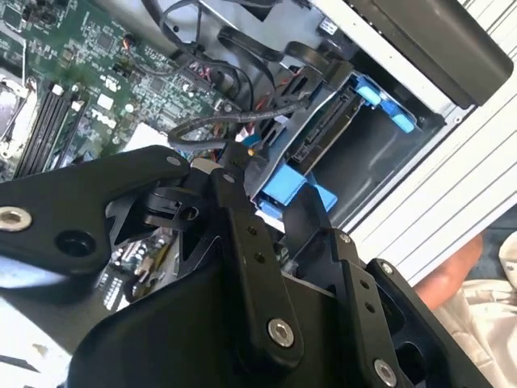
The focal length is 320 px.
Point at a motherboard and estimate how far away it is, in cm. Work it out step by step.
Pixel: (110, 97)
Edges: (25, 90), (215, 90)
Size in the image = 215 - 25 = 190 px
Actual size ≈ 18.7 cm
Depth = focal length * actual size / size in the image = 320 * 18.7 / 190 = 31.5 cm
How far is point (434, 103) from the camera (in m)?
0.192
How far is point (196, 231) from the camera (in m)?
0.109
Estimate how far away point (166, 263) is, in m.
0.391
